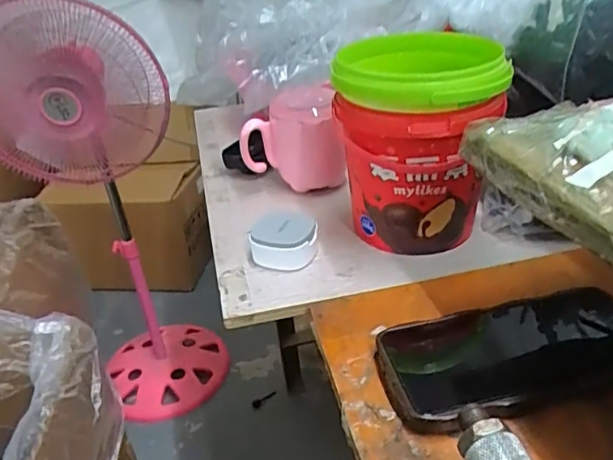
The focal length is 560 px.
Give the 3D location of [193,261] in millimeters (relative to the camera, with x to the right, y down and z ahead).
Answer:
(-320, 91, 1581)

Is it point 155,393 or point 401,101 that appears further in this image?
point 155,393

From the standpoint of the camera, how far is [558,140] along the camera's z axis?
294mm

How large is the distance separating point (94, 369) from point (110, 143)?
46.8cm

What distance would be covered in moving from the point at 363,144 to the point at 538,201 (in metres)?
0.17

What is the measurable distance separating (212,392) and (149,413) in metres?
0.15

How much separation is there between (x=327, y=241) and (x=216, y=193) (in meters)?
0.15

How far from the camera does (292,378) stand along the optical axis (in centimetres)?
124.3

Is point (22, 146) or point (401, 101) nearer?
point (401, 101)

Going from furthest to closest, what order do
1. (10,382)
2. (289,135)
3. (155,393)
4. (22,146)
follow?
1. (155,393)
2. (22,146)
3. (10,382)
4. (289,135)

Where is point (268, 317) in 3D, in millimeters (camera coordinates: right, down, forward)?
(-29, 67, 427)

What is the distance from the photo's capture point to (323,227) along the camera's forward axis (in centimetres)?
51.7

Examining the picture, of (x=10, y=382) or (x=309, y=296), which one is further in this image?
(x=10, y=382)

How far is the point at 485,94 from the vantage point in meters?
0.40

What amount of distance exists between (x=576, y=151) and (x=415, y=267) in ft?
0.62

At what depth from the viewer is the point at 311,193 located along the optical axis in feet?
1.90

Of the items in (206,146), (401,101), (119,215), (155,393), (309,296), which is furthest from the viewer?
(119,215)

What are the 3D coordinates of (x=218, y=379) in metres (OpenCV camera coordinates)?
(-0.208, 0.351, 1.309)

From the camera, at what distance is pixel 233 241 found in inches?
19.84

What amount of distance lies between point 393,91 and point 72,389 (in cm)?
58.5

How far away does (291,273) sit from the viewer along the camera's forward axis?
1.518ft

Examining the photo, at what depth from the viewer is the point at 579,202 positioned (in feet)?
0.85

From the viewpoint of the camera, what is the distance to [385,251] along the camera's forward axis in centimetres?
47.7
